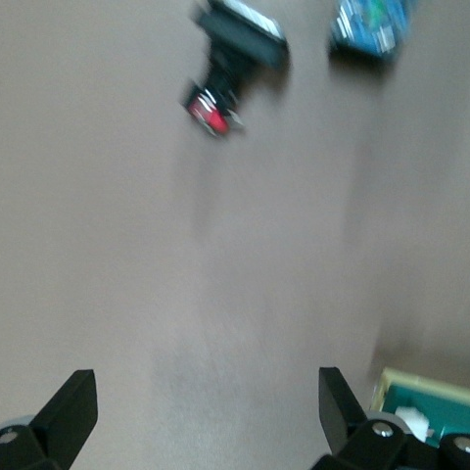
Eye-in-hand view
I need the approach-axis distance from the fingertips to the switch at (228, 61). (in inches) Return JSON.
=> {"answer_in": 2.3}
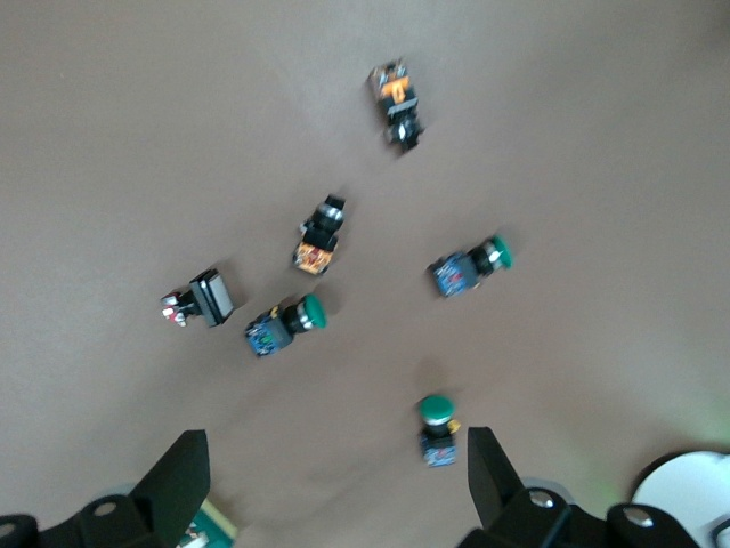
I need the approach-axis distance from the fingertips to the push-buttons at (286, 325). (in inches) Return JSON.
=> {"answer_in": 11.1}
